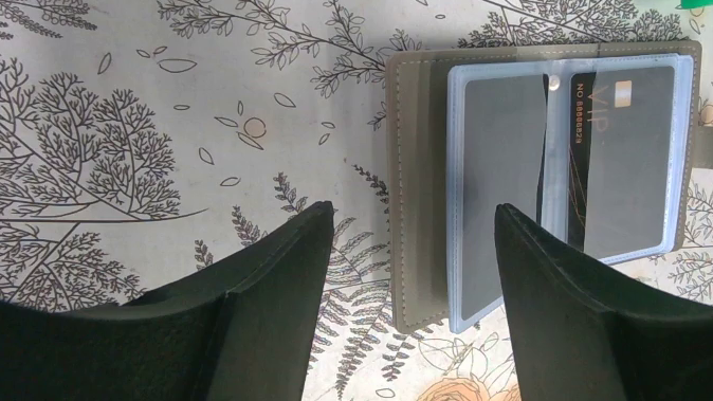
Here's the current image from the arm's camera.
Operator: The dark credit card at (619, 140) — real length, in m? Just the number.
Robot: 0.083
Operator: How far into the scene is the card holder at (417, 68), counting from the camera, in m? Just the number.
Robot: 0.149
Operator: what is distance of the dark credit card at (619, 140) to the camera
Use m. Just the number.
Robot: 0.197
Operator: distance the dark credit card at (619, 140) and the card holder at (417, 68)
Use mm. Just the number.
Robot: 102
